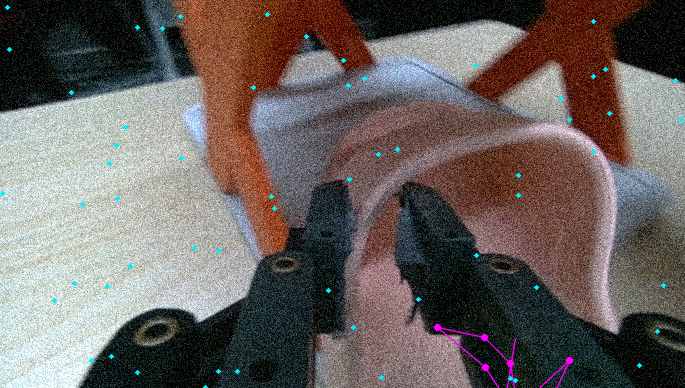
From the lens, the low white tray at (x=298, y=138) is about 26 cm away.
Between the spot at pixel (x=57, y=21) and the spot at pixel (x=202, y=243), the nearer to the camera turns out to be the spot at pixel (x=202, y=243).
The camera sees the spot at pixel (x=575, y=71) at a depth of 24 cm.
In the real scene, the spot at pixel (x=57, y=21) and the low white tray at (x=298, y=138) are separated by 209 cm, point to point.
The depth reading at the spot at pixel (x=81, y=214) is 21 cm.
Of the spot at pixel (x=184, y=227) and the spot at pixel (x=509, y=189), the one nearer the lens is the spot at pixel (x=509, y=189).
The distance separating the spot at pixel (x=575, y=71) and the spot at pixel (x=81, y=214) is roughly 33 cm.
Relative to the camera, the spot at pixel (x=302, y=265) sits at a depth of 7 cm.
